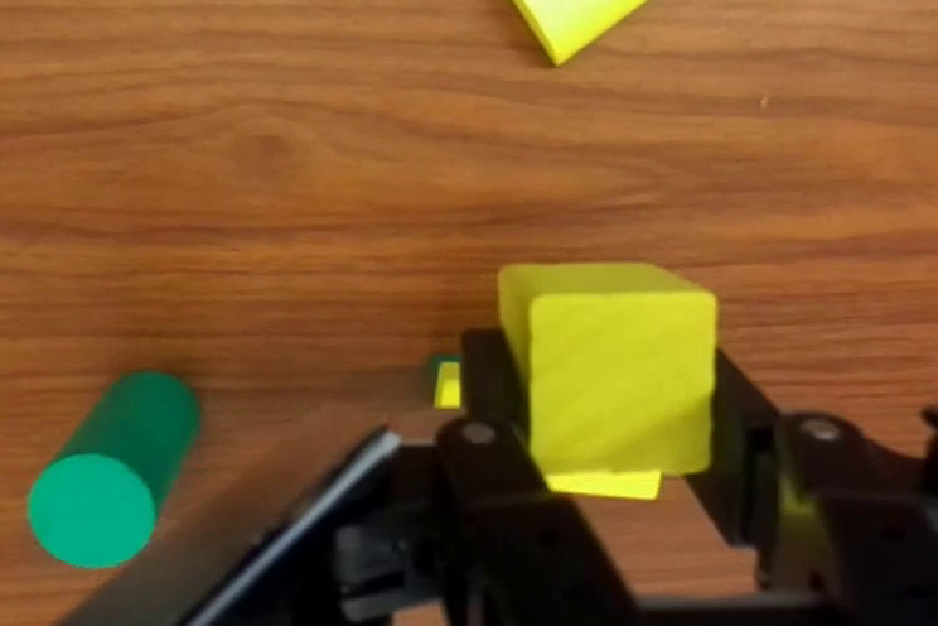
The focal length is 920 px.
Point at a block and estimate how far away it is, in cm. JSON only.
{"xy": [608, 323], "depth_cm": 15.0}
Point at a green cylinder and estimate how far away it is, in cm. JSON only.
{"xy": [97, 494], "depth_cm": 22.4}
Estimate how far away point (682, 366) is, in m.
0.151
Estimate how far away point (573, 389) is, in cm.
15.0
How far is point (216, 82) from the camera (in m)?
0.261
